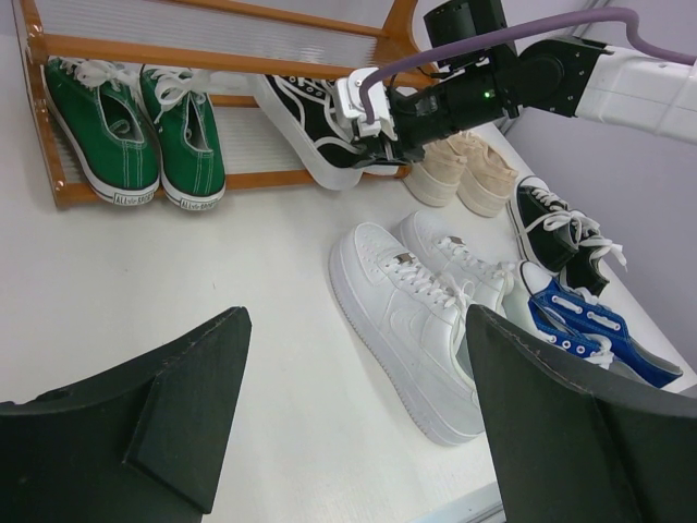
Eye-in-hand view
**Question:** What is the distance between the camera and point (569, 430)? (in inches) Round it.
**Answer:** 3in.

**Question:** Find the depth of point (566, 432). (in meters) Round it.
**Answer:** I'd say 0.08m.

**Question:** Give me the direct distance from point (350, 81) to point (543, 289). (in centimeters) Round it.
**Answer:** About 41cm apart.

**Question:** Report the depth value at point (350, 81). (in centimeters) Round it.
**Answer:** 39cm.

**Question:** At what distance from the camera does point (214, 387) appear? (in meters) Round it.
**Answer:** The camera is 0.11m from point (214, 387).

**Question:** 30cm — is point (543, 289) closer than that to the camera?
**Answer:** No.

